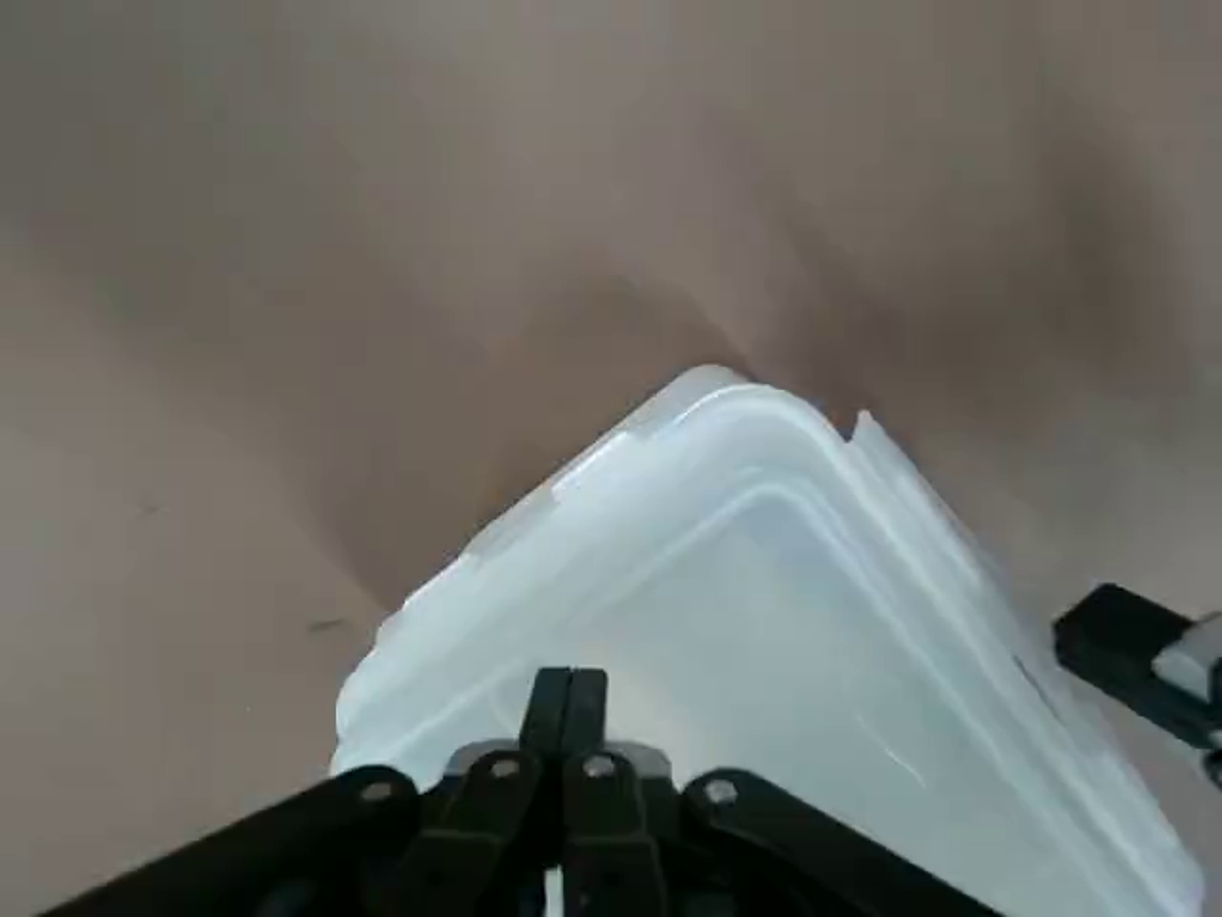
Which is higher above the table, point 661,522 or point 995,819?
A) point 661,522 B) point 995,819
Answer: A)
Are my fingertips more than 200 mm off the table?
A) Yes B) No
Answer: B)
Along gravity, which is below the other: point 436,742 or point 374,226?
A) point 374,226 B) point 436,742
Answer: A)
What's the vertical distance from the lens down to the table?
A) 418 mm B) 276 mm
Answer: B)
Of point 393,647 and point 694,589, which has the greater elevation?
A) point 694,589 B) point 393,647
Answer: B)
